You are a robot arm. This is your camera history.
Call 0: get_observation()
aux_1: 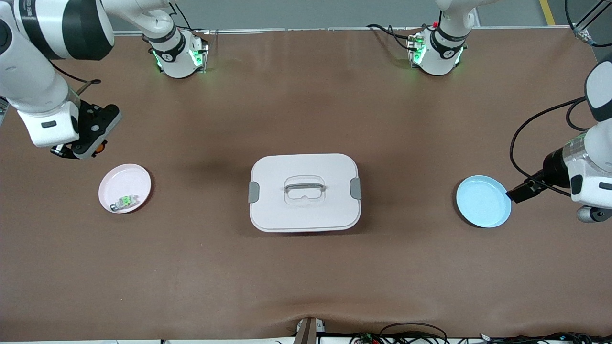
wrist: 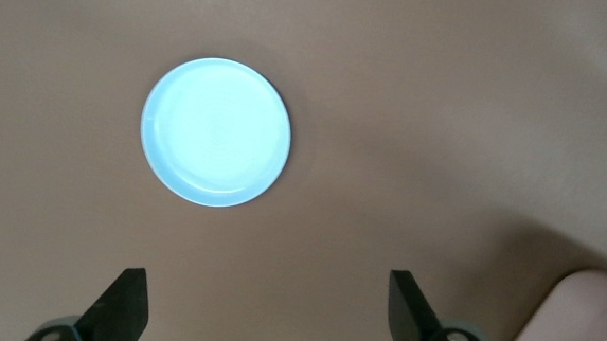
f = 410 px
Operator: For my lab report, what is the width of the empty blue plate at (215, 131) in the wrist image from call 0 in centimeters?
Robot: 18.7 cm.
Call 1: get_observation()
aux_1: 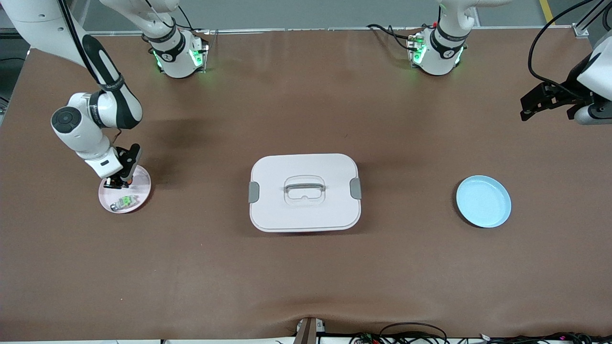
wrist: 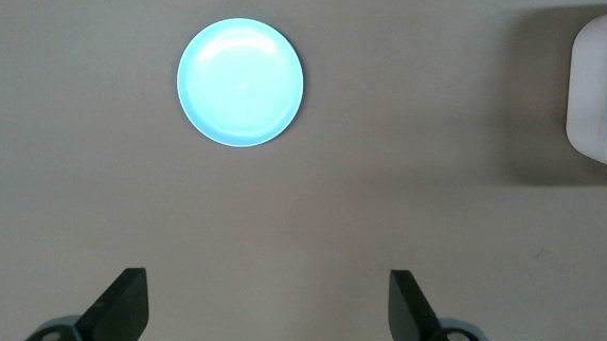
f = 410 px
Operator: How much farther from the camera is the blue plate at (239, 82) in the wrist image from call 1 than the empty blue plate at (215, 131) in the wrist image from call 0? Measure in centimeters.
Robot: 9.0 cm.
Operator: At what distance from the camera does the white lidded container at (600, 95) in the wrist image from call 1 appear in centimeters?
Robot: 48.9 cm.
